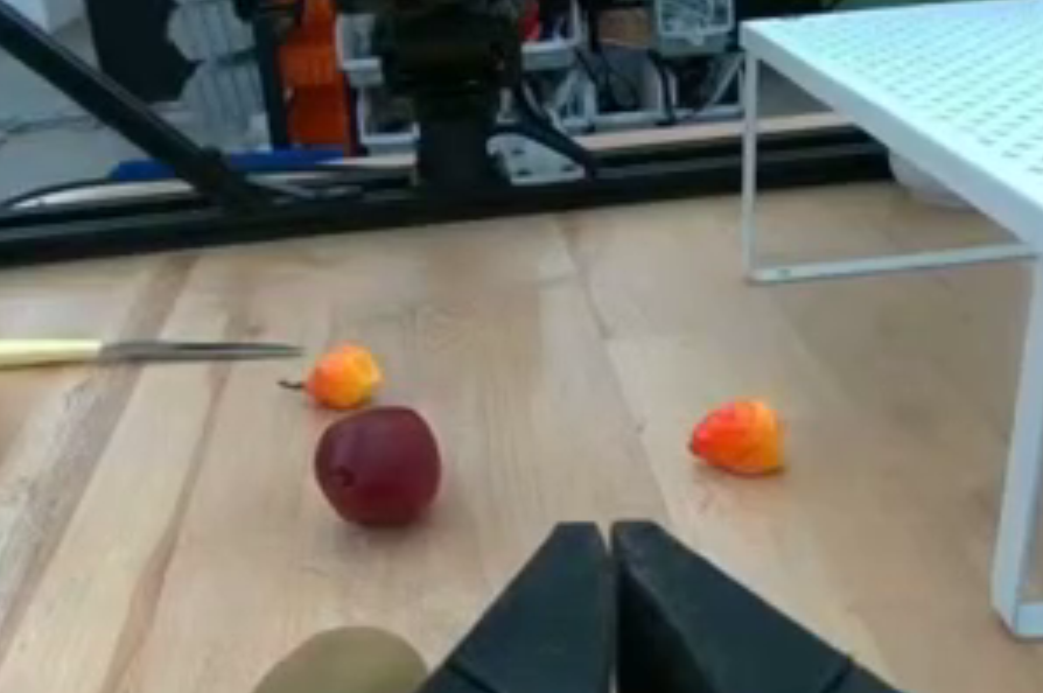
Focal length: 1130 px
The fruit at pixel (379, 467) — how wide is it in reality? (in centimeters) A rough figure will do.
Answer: 5cm
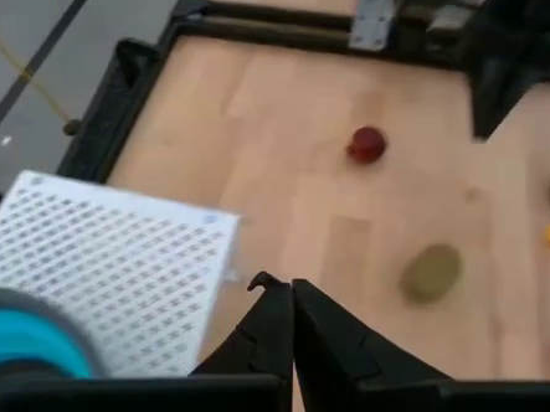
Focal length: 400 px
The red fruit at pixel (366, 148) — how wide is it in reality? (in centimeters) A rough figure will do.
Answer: 5cm
